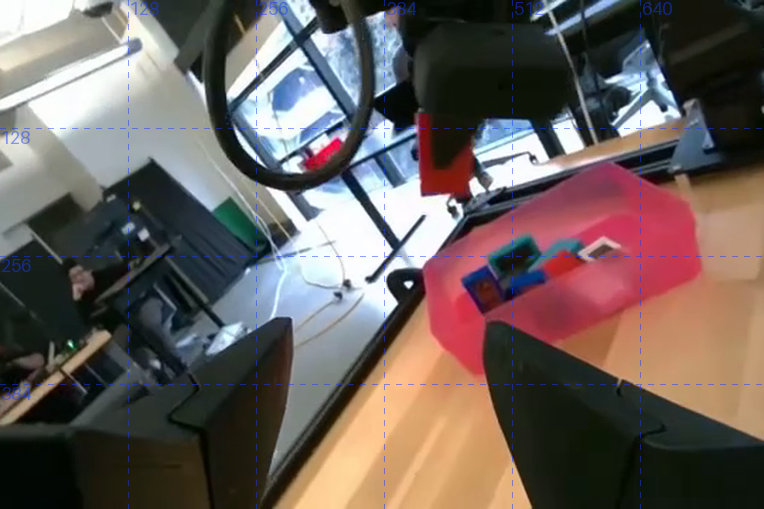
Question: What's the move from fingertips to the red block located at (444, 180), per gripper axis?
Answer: 5.5 cm to the right, then 0.2 cm up, then 20.2 cm forward

